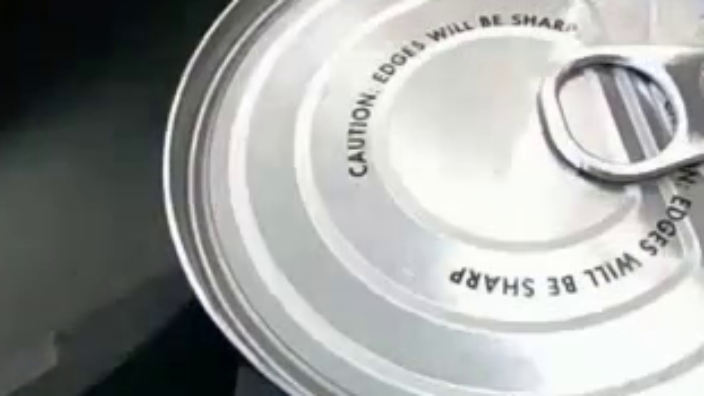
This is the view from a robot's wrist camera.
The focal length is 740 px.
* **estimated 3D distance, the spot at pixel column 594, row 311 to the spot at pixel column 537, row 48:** 1.4 inches
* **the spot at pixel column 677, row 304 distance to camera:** 2.9 inches
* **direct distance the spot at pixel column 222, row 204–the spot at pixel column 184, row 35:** 6.9 inches
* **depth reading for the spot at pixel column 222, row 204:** 3.4 inches
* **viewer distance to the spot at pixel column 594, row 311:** 2.9 inches
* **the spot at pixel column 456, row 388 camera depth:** 2.8 inches
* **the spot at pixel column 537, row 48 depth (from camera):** 3.6 inches
